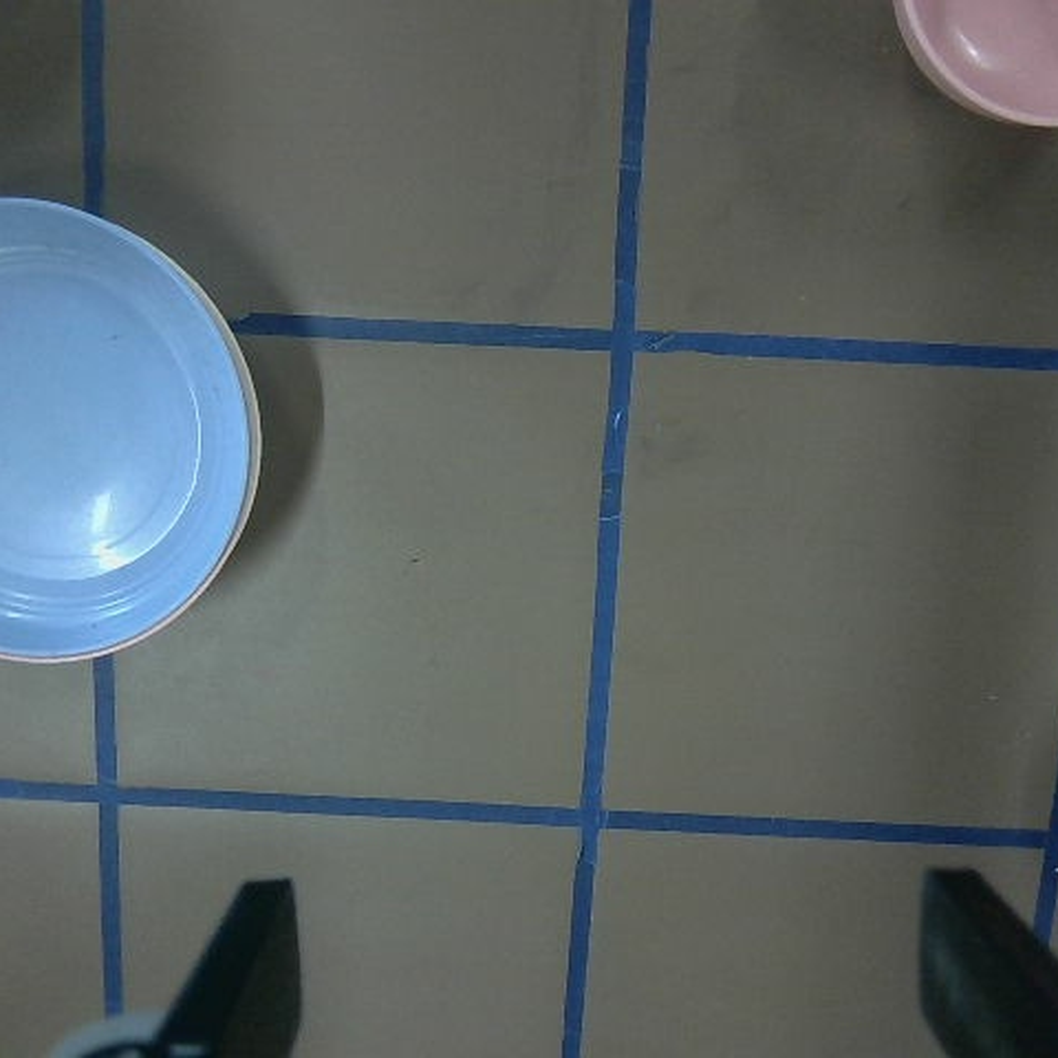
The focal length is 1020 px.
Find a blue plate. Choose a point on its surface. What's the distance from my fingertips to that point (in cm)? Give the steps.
Where the fingertips would meet: pixel (604, 905), depth ≈ 16.0 cm
Blue plate: pixel (40, 413), depth ≈ 48.0 cm
Ahead = object depth - fingertip depth = 48.0 - 16.0 = 32.0 cm
Right of the fingertips ≈ -24.4 cm
Down from the fingertips ≈ -11.1 cm
Distance = sqrt(ahead^2 + right^2 + down^2) = sqrt(32.0^2 + (-24.4)^2 + (-11.1)^2) = 41.7 cm
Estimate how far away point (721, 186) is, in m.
0.46
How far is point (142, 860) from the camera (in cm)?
52.6
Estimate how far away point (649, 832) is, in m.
0.52
